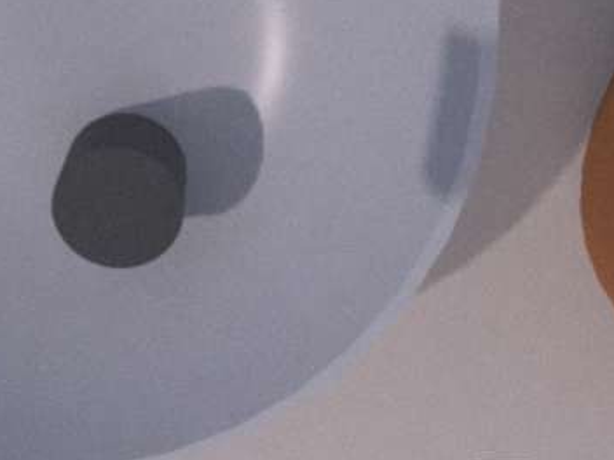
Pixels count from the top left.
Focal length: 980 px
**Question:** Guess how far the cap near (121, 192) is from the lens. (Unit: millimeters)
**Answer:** 185 mm

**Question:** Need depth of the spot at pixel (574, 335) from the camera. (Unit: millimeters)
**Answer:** 239 mm

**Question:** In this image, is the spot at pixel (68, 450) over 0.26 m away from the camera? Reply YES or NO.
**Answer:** NO

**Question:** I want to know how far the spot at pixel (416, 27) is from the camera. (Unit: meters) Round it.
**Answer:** 0.18 m

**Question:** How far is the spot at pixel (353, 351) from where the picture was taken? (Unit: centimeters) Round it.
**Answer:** 19 cm

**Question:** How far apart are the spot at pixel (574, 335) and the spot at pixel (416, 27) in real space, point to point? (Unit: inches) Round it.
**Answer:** 4 in

